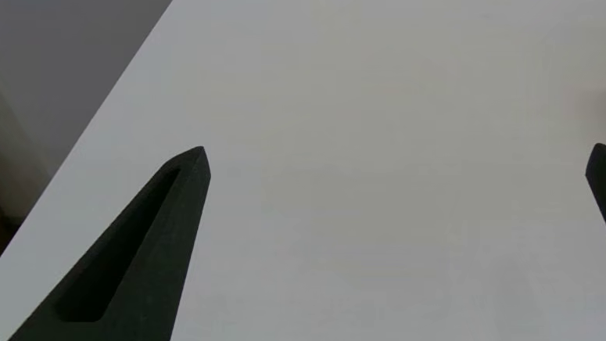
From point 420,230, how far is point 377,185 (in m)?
0.052

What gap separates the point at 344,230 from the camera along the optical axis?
35.3 centimetres

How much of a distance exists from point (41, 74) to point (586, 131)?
787 millimetres

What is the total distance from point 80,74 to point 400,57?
1.812 feet

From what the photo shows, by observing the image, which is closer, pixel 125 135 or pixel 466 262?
pixel 466 262

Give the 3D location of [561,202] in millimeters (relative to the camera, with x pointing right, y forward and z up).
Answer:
(195, 358, -24)

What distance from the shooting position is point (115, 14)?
75.8cm

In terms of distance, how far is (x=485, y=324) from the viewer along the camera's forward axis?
29.2 cm

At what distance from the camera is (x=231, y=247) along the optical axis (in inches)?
13.71

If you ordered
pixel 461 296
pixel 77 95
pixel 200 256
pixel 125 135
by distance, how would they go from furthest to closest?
pixel 77 95 → pixel 125 135 → pixel 200 256 → pixel 461 296

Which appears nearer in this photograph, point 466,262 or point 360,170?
point 466,262

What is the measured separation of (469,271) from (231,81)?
28.5 cm

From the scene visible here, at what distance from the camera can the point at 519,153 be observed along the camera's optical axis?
397 millimetres

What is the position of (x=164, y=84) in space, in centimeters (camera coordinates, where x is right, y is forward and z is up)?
(-12.6, 48.9, 8.0)

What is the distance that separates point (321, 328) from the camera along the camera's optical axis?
0.300 m

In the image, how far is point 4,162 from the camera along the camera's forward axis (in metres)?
0.989

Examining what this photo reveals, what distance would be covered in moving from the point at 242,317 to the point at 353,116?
0.678 ft

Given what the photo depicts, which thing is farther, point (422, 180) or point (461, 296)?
point (422, 180)

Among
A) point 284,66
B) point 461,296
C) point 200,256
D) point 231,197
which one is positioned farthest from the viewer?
point 284,66

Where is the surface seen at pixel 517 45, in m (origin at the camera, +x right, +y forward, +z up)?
(0.229, 0.517, 0.134)

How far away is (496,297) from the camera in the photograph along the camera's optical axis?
305 millimetres

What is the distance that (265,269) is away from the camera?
13.12 inches

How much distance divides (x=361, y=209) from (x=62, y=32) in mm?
615
